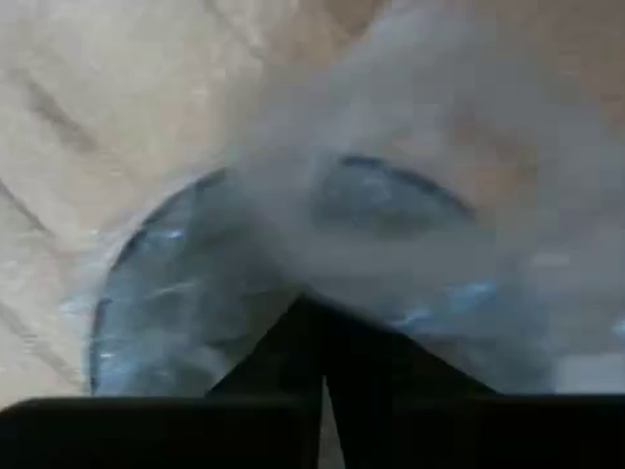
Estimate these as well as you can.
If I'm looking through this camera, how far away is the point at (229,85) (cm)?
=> 16.1 centimetres
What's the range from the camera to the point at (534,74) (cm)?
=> 15.4 centimetres
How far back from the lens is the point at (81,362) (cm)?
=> 18.2 centimetres
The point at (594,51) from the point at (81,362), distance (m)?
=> 0.237 metres
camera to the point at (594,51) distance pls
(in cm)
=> 15.3 centimetres
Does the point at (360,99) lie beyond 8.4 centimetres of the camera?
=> yes
